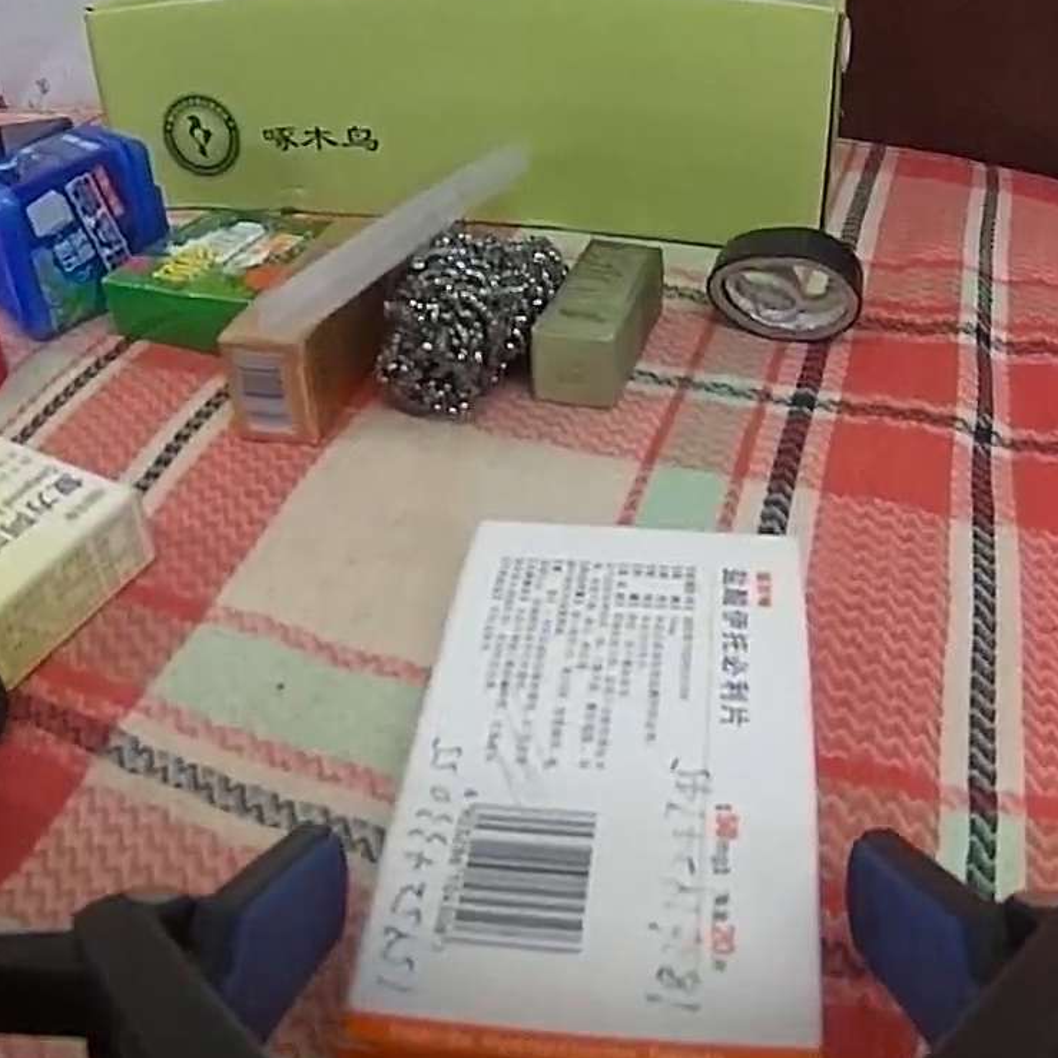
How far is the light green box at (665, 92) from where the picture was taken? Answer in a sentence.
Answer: It's about 31.4 centimetres away.
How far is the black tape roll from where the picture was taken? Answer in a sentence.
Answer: It's about 29.5 centimetres away.
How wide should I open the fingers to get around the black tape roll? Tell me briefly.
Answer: 4.5 centimetres
